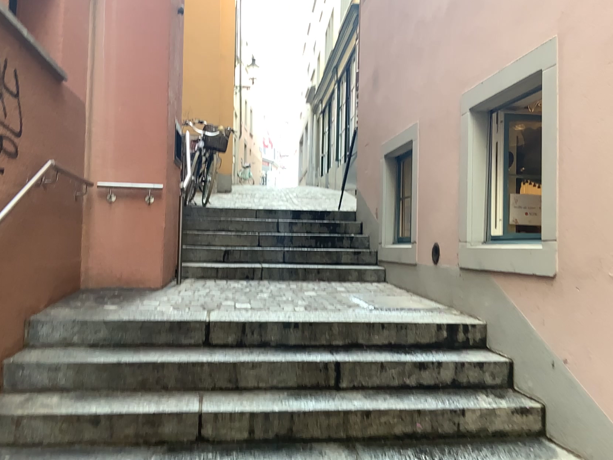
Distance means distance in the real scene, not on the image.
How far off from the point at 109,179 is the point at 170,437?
2.60 m

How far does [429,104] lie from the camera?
15.9 feet

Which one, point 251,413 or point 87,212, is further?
point 87,212

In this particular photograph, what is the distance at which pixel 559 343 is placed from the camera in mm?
2942

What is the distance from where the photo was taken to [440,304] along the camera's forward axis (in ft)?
14.1

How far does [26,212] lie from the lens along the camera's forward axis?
3.28 meters

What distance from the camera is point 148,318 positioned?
359cm

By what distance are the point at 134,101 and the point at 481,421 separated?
11.5ft

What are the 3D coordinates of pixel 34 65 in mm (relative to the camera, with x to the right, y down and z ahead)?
(-1551, -938, 3332)

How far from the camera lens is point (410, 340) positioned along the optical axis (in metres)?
3.72

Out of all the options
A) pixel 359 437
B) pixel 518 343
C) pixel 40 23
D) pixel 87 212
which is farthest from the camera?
pixel 87 212

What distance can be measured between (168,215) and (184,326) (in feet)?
5.22

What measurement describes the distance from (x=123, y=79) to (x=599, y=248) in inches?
146

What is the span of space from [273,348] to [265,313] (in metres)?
0.37

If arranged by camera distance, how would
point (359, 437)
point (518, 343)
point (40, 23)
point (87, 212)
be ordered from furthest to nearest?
point (87, 212)
point (40, 23)
point (518, 343)
point (359, 437)

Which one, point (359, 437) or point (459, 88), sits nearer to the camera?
point (359, 437)

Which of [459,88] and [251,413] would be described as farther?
[459,88]

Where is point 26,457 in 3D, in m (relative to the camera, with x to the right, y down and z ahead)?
(-1.21, 0.98, 2.55)

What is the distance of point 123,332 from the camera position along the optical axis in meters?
3.47

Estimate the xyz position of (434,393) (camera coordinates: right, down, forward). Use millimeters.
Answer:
(694, 885, 3255)

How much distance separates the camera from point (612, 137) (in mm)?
2591

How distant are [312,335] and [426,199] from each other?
1816 millimetres

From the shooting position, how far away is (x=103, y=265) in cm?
473
